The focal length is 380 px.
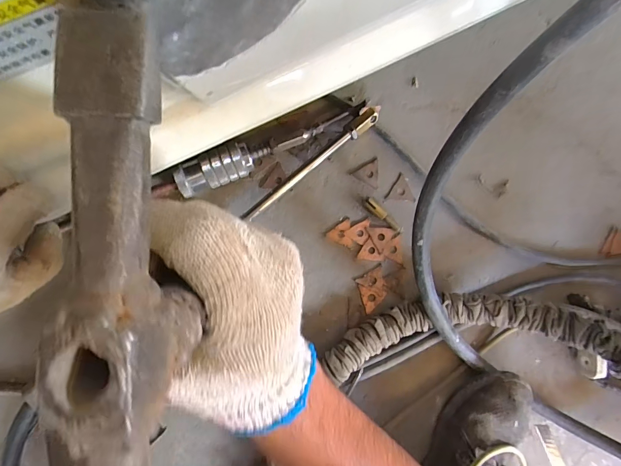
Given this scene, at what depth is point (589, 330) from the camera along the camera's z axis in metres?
0.424

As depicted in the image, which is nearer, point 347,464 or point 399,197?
point 347,464

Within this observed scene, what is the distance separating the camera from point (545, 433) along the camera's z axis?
535 millimetres

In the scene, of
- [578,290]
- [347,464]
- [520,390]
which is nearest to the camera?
[347,464]

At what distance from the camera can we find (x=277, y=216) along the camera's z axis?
510 millimetres

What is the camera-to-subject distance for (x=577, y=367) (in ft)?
1.745

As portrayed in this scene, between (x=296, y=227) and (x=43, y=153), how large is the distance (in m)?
0.316

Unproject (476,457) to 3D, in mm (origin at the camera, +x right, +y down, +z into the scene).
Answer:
(195, 263, 443)

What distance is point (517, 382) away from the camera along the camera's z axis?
0.471 metres

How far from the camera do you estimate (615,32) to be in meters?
0.518

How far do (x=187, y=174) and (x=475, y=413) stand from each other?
0.465 metres

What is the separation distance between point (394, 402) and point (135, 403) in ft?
1.575

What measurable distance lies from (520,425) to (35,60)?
0.594 meters

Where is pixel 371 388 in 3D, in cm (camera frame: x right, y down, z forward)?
(8.1, 20.6, 50.1)

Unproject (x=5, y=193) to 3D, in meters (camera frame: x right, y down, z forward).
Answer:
(-0.173, -0.023, 0.213)

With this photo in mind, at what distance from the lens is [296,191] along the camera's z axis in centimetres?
51.4

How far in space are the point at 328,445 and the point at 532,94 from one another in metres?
0.555

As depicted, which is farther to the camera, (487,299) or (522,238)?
(522,238)

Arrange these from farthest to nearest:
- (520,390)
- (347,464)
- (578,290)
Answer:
(578,290)
(520,390)
(347,464)

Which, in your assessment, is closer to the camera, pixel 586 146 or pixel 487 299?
pixel 487 299

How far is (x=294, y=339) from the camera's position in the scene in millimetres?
193

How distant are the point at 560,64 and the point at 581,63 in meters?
0.027

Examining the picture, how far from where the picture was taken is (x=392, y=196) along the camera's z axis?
20.60 inches
